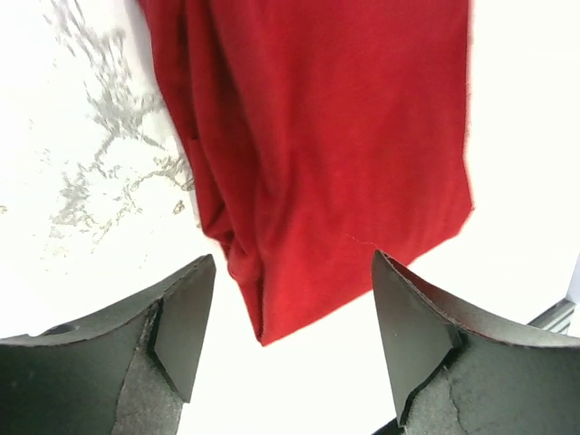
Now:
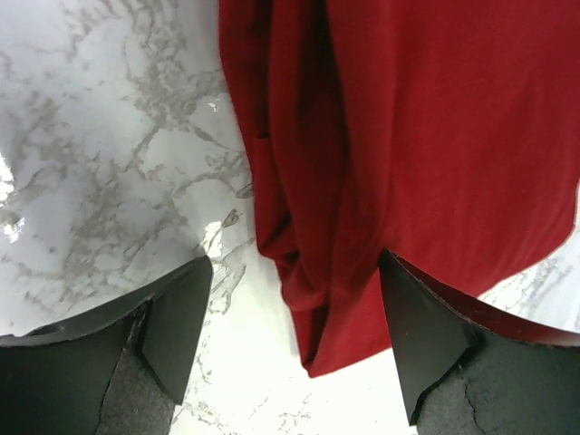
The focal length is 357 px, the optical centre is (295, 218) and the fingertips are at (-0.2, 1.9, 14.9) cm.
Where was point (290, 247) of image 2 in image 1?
[226, 227]
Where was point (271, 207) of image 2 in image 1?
[210, 196]
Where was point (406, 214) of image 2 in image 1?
[314, 193]
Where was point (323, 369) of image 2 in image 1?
[272, 336]
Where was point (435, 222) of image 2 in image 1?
[342, 199]
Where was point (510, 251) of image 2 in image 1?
[418, 225]
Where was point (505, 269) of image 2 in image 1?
[419, 241]
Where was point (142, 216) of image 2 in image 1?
[105, 206]
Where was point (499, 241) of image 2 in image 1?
[407, 216]
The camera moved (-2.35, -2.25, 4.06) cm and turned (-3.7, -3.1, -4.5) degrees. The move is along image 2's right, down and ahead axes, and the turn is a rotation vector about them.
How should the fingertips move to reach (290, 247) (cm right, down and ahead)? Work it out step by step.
In image 1: (226, 227)
Lens distortion: small
Corrected for the turn = (226, 227) rotated by (3.7, 3.1, 4.5) degrees = (246, 199)
Shift in y = 199 - 247 = -48 px
Pixels from centre = 199 - 218 = -19 px
Depth = (focal length * move down - pixels from centre * move ahead) / shift = (357 * (-2.25) - (-19) * 4.06) / (-48) = (-803.25 - (-77.14)) / (-48) = -726.11 / (-48) = 15.1 cm
Right of the camera = (x - centre x) * depth / focal length = (290 - 295) * 15.1 / 357 = -0.2 cm
Down from the camera = (y - centre y) * depth / focal length = (247 - 218) * 15.1 / 357 = 1.2 cm
From the fingertips = (right, down, depth) - fingertips = (-0.2, 1.2, 15.1) - (-0.2, 1.9, 14.9) = (0.0, -0.7, 0.2) cm
If I closed now, would that point be between the fingertips? maybe
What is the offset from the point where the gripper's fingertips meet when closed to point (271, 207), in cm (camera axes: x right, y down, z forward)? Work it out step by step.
In image 1: (210, 196)
Lens distortion: small
Corrected for the turn = (210, 196) rotated by (3.7, 3.1, 4.5) degrees = (233, 167)
Shift in y = 167 - 207 = -40 px
Pixels from centre = 167 - 218 = -51 px
Depth = (focal length * move down - pixels from centre * move ahead) / shift = (357 * (-2.25) - (-51) * 4.06) / (-40) = (-803.25 - (-207.06)) / (-40) = -596.19 / (-40) = 14.9 cm
Right of the camera = (x - centre x) * depth / focal length = (271 - 295) * 14.9 / 357 = -1.0 cm
Down from the camera = (y - centre y) * depth / focal length = (207 - 218) * 14.9 / 357 = -0.5 cm
From the fingertips = (right, down, depth) - fingertips = (-1.0, -0.5, 14.9) - (-0.2, 1.9, 14.9) = (-0.8, -2.4, 0.0) cm
If I closed now, would that point be between the fingertips? no
